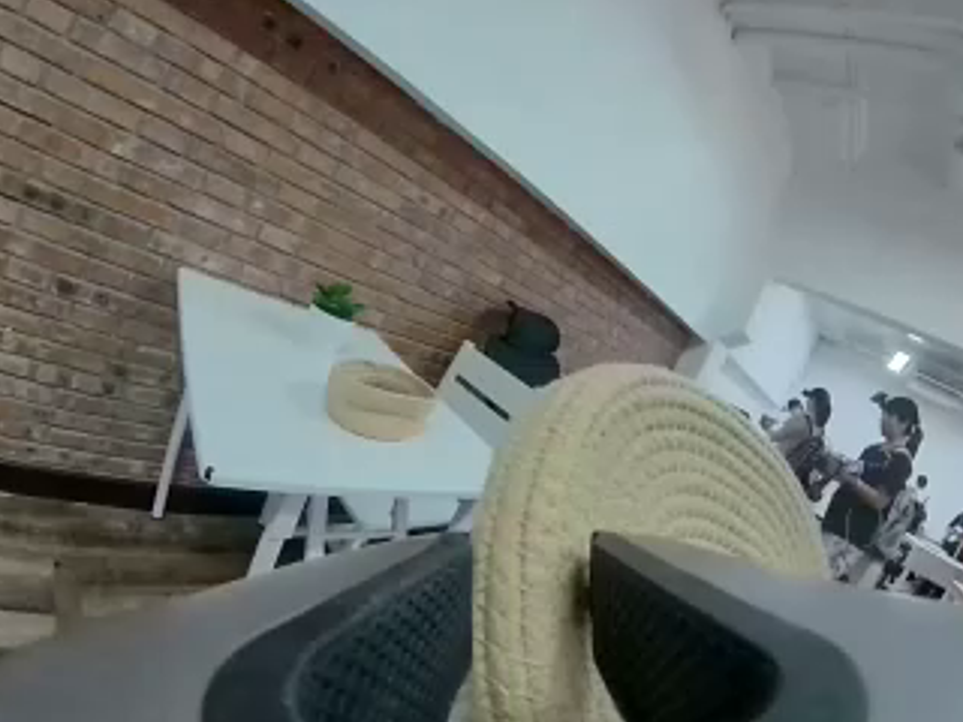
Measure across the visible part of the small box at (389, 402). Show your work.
Real size: about 18.7 cm
Edge pixels: (329, 397), (434, 407)
Size in the image = sqrt((434 - 329)^2 + (407 - 397)^2) = 105 px
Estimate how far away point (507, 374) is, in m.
1.414
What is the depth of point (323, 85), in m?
1.078
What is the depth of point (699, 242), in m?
2.530
